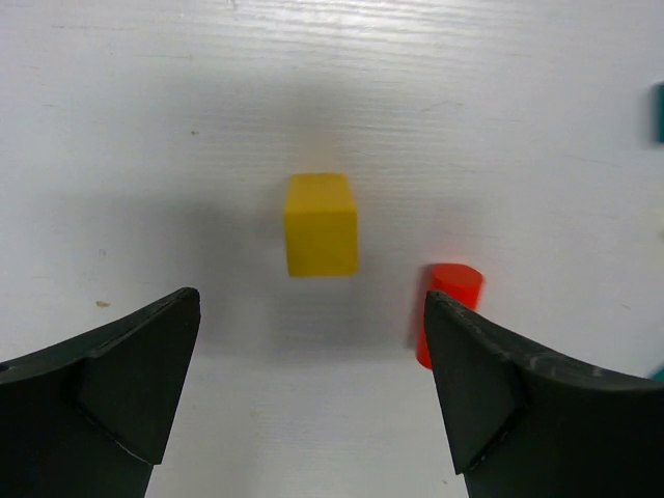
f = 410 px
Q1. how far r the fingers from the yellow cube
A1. 2.9 centimetres

